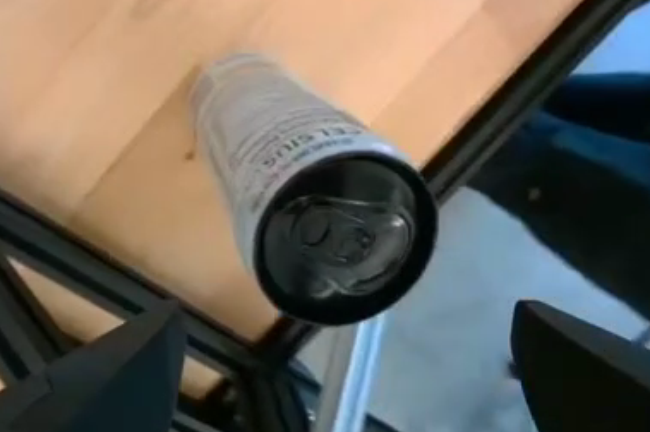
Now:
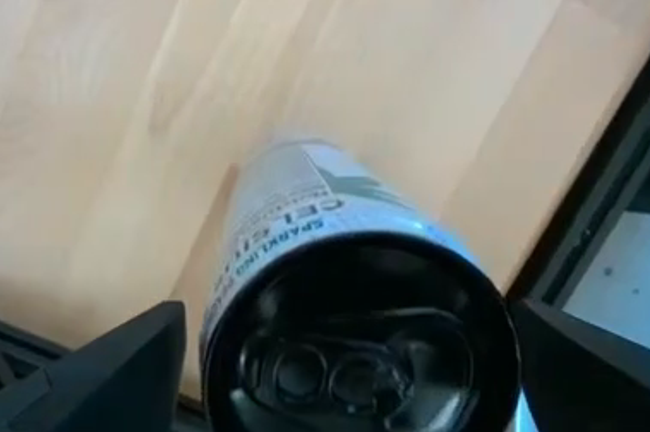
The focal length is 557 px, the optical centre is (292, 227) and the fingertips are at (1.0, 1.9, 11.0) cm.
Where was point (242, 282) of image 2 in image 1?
[300, 165]
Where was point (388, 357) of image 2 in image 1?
[365, 229]
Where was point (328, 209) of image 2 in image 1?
[353, 133]
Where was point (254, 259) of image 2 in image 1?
[307, 153]
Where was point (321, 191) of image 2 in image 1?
[337, 118]
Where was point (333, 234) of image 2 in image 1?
[363, 150]
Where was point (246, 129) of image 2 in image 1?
[216, 37]
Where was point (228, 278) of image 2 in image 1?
[285, 161]
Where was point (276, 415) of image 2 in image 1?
[294, 253]
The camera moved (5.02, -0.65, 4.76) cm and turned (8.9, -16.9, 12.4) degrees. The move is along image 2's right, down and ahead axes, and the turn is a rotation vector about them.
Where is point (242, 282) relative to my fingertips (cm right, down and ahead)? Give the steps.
Match in image 1: (300, 165)
Lens distortion: small
Corrected for the turn = (300, 165) rotated by (-8.9, 16.9, -12.4) degrees = (464, 232)
Parallax in x = 464 - 242 = 222 px
Pixels from centre = 464 - 292 = 172 px
Depth = (focal length · move right - pixels from centre · move ahead) / parallax = (557 · 5.02 - 172 · 4.76) / 222 = (2796.14 - 818.72) / 222 = 1977.42 / 222 = 8.9 cm
Right of the camera = (x - centre x) · depth / focal length = (242 - 292) · 8.9 / 557 = -0.8 cm
Down from the camera = (y - centre y) · depth / focal length = (282 - 227) · 8.9 / 557 = 0.9 cm
Offset = (right, down, depth) - fingertips = (-0.8, 0.9, 8.9) - (1.0, 1.9, 11.0) = (-1.8, -1.0, -2.1) cm
Between the fingers? maybe
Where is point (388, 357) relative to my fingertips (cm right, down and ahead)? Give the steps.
Match in image 1: (365, 229)
Lens distortion: small
Corrected for the turn = (365, 229) rotated by (-8.9, 16.9, -12.4) degrees = (554, 284)
Parallax in x = 554 - 388 = 166 px
Pixels from centre = 554 - 292 = 262 px
Depth = (focal length · move right - pixels from centre · move ahead) / parallax = (557 · 5.02 - 262 · 4.76) / 166 = (2796.14 - 1247.12) / 166 = 1549.02 / 166 = 9.3 cm
Right of the camera = (x - centre x) · depth / focal length = (388 - 292) · 9.3 / 557 = 1.6 cm
Down from the camera = (y - centre y) · depth / focal length = (357 - 227) · 9.3 / 557 = 2.2 cm
Offset = (right, down, depth) - fingertips = (1.6, 2.2, 9.3) - (1.0, 1.9, 11.0) = (0.6, 0.3, -1.7) cm
Between the fingers? yes
